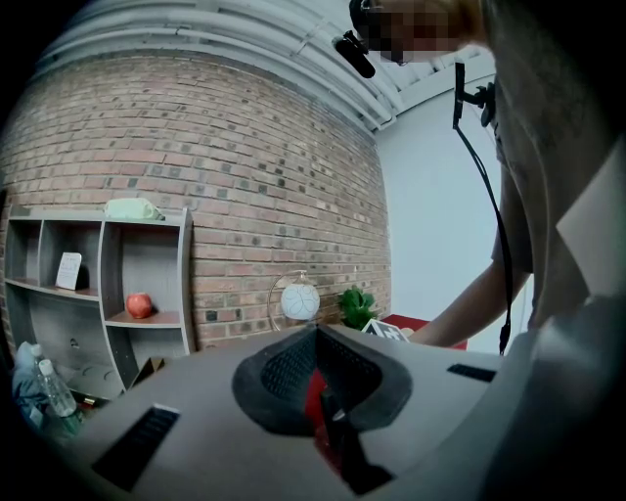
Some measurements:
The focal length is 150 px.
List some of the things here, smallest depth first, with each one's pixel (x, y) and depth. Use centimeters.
- white round lamp: [300, 299], 44.0 cm
- green potted plant: [354, 304], 71.7 cm

